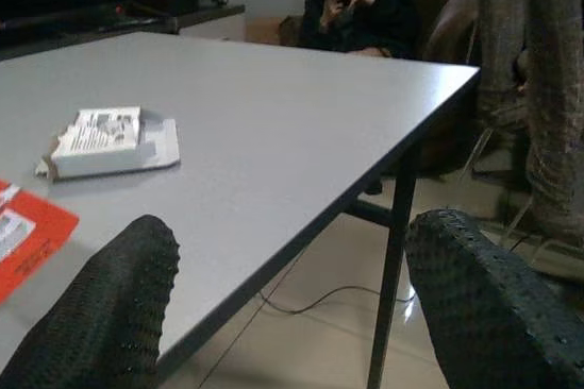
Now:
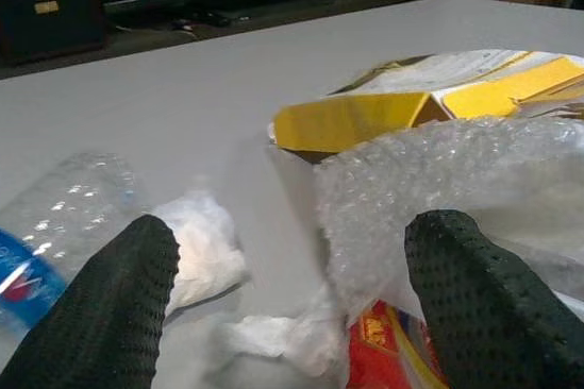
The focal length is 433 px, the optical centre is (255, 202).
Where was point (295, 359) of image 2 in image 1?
out of view
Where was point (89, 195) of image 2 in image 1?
out of view
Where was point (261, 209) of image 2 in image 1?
out of view
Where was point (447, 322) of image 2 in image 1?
on the gripper
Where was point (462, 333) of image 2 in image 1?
on the gripper
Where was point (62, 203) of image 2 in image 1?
out of view
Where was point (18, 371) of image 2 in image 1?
on the gripper
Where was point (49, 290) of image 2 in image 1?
out of view
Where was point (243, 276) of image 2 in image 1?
out of view
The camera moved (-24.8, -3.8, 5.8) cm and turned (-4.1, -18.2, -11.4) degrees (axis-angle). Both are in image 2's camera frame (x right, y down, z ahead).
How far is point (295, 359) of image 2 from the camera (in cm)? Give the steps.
Same point in image 1: out of view, so can't triangulate
Depth by eye ≈ 18.5 cm
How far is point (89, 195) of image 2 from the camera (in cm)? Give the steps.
Same point in image 1: out of view, so can't triangulate
Depth by eye ≈ 22.0 cm
